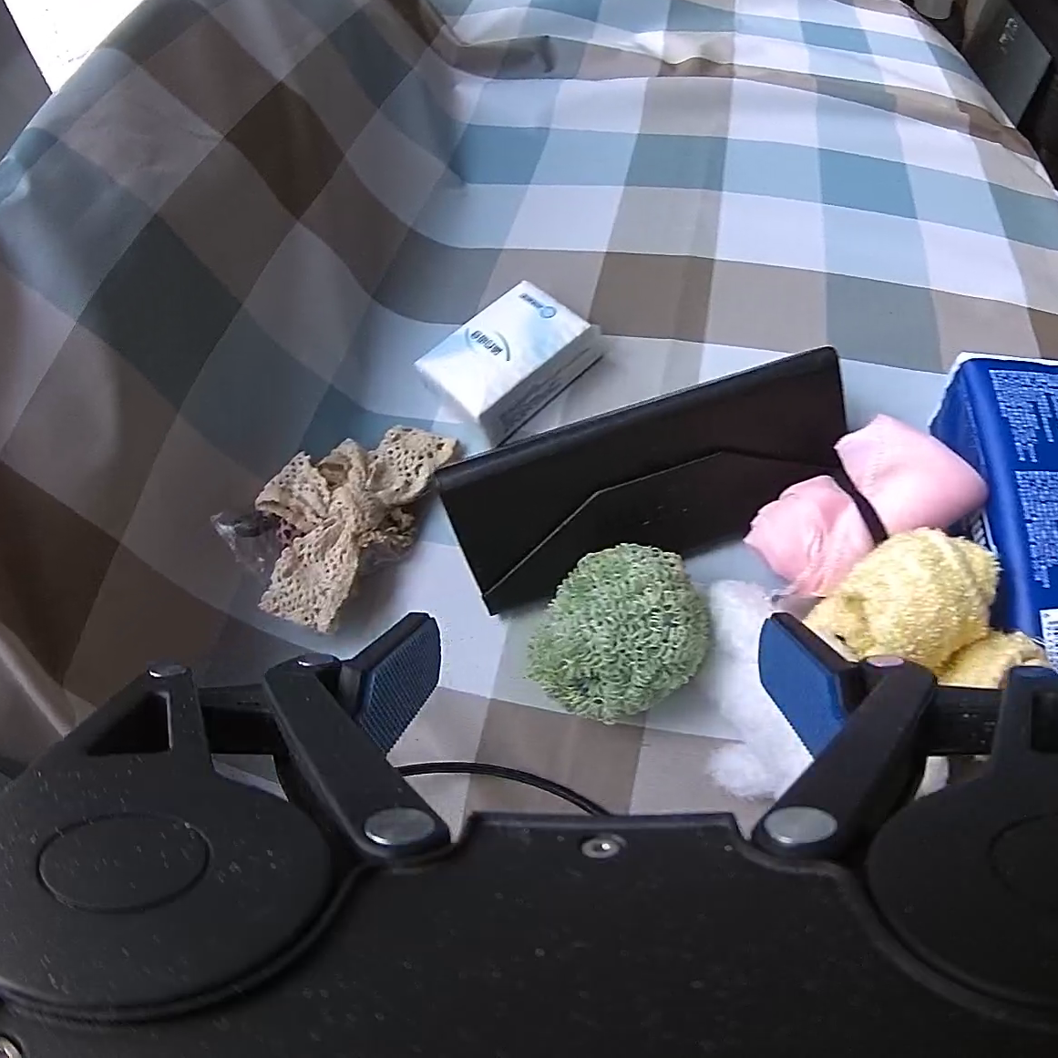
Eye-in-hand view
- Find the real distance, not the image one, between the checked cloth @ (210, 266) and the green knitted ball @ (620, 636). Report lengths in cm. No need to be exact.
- The distance is about 24 cm.
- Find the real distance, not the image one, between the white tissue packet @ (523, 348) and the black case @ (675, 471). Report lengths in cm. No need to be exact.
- The distance is about 10 cm.
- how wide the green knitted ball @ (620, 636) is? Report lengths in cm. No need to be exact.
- It measures about 6 cm.
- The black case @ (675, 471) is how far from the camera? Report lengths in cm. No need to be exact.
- Roughly 26 cm from the viewpoint.
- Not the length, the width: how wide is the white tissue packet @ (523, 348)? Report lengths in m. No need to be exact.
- It measures about 0.07 m.
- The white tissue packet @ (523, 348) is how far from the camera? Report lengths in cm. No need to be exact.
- Depth: 31 cm.
